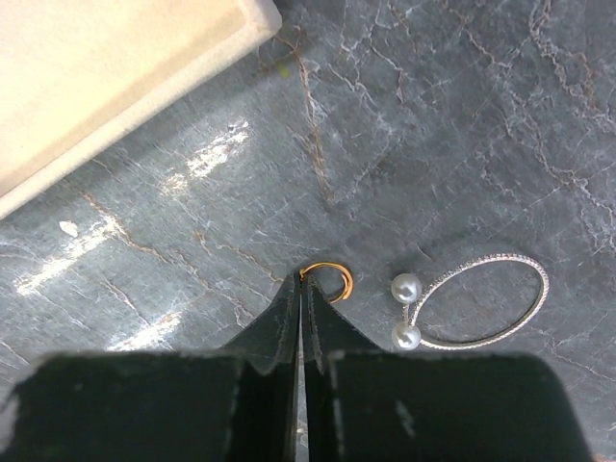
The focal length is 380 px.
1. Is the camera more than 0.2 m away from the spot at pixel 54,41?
no
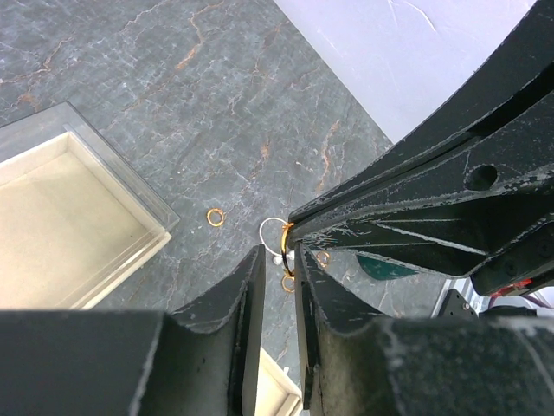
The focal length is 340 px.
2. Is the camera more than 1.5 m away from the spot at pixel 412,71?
no
